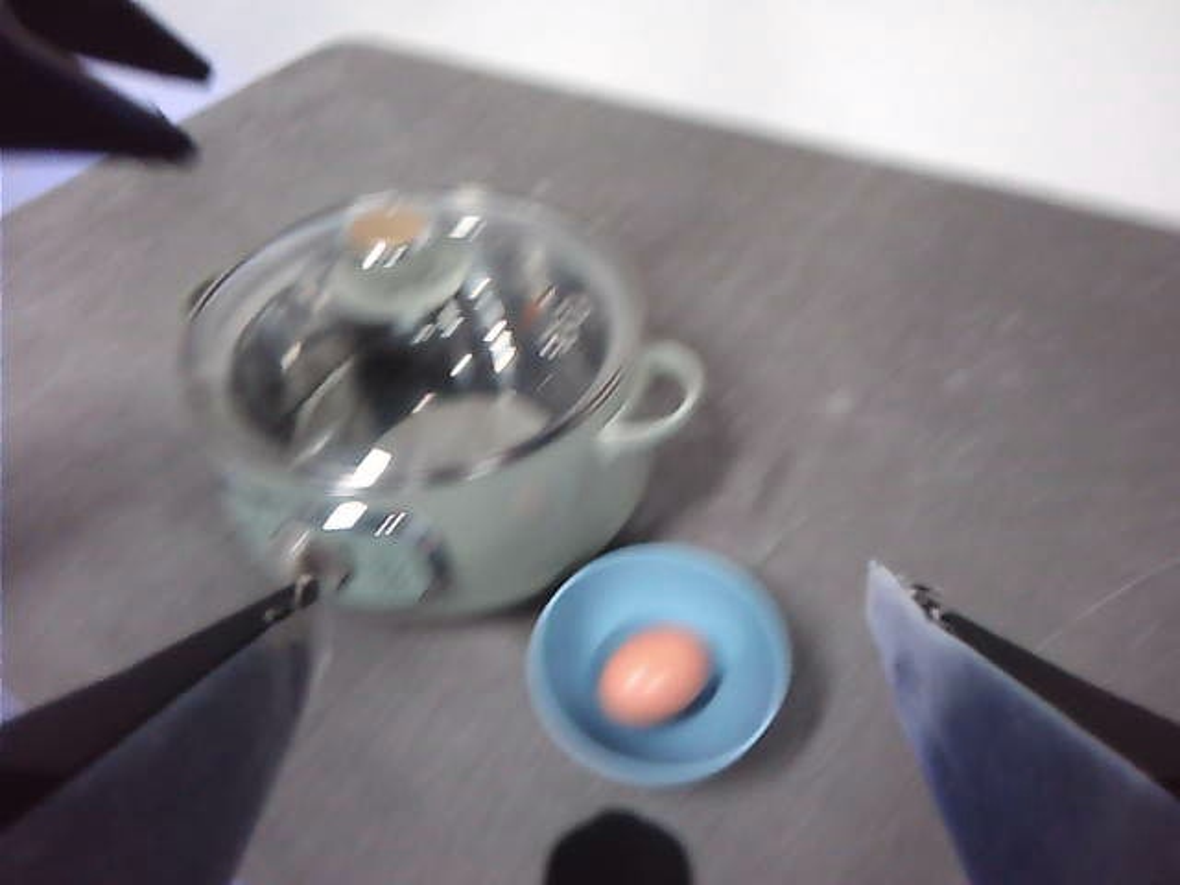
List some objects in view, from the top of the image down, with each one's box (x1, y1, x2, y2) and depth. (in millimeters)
- glass pot lid: [183, 192, 640, 492]; 527 mm
- blue bowl: [527, 544, 791, 785]; 437 mm
- orange egg: [597, 625, 712, 726]; 404 mm

